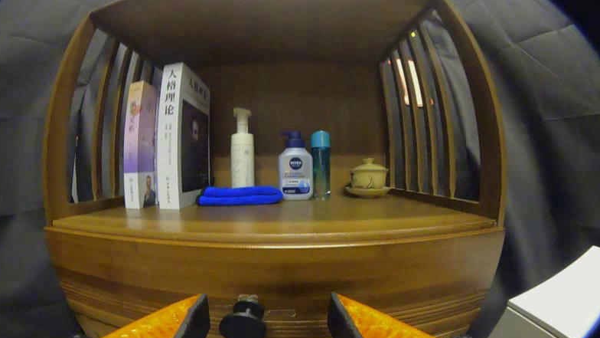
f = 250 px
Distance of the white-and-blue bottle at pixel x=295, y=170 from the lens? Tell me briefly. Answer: 44.1 centimetres.
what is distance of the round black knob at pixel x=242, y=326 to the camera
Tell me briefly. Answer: Close to 14.3 centimetres.
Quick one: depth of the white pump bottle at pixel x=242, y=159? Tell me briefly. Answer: Looks like 44.7 centimetres.
